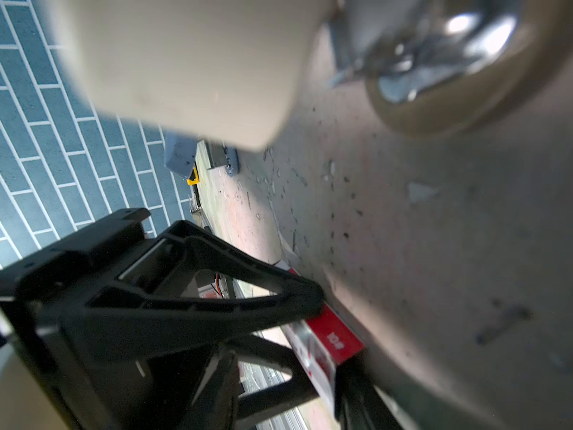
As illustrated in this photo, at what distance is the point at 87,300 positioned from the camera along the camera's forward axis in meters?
0.08

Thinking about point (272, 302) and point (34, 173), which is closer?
point (272, 302)

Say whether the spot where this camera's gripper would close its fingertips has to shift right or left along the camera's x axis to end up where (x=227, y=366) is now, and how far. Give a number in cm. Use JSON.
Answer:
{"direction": "left", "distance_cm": 1.9}

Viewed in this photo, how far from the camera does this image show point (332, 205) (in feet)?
0.26

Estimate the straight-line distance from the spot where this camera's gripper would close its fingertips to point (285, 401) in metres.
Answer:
0.02

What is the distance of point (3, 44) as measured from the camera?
46.3 centimetres

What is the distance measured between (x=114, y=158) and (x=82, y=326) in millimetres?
653

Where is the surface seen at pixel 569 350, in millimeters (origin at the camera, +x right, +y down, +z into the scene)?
(40, 18, 34)

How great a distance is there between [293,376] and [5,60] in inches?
28.94

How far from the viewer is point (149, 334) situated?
75 millimetres

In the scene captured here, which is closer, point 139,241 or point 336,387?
point 336,387

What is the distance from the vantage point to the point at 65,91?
0.52 meters

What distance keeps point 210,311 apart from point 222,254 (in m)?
0.03

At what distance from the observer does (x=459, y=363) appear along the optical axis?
5.0 cm

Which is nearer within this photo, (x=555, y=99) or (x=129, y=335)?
(x=555, y=99)

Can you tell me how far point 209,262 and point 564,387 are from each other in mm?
109

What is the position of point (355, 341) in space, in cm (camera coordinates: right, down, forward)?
(2.4, 4.1, 8.2)

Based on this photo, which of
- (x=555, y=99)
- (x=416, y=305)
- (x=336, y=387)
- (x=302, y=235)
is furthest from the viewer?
(x=302, y=235)

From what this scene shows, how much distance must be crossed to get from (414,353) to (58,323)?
0.10 meters

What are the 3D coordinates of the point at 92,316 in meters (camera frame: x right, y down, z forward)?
(-0.058, 0.029, 0.071)

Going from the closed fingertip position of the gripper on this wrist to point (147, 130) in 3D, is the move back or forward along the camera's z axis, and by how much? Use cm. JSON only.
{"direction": "forward", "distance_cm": 51.2}

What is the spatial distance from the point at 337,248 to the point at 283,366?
0.201ft

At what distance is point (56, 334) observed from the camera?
0.07m

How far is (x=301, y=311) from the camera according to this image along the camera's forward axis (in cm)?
9.0

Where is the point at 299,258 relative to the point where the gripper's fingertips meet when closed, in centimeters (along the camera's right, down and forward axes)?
(0.8, -3.4, 2.2)

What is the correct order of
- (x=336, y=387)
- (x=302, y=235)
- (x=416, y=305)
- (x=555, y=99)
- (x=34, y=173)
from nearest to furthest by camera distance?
(x=555, y=99), (x=416, y=305), (x=336, y=387), (x=302, y=235), (x=34, y=173)

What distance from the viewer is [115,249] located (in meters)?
0.10
